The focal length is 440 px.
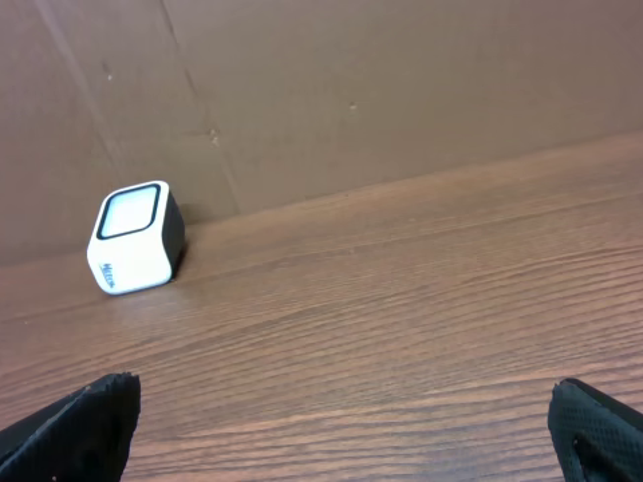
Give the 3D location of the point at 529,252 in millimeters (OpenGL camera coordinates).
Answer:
(200, -11, -405)

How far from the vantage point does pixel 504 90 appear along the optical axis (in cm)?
56.6

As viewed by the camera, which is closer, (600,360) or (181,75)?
(600,360)

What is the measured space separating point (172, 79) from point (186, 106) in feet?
0.120

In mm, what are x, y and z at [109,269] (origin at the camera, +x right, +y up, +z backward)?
(-241, -33, -507)

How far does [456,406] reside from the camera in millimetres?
282

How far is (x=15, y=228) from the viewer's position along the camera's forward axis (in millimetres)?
679

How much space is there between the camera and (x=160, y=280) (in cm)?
51.8

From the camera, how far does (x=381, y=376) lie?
320mm

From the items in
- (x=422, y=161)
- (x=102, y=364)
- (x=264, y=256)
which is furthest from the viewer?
(x=422, y=161)

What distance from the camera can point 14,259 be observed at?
70.6 centimetres

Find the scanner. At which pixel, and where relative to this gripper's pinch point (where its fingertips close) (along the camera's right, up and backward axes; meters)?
(134, 237), offset (-0.216, 0.038, -0.409)

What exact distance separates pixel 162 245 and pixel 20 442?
0.457 metres

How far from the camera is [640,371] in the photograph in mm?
268

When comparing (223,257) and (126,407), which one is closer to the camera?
(126,407)

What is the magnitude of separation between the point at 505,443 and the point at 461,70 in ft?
1.525

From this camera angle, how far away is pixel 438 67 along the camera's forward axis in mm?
555

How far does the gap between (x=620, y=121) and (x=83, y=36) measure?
0.720 m

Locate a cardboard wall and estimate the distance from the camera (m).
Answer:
(389, 94), 0.572 m
